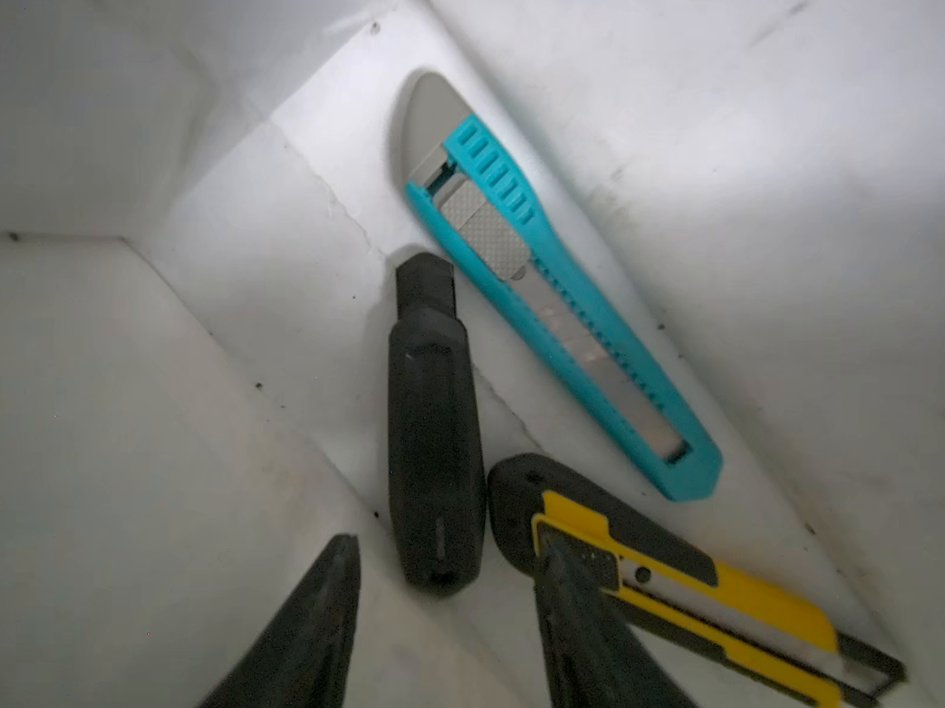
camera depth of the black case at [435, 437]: 12 cm
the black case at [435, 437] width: 3 cm
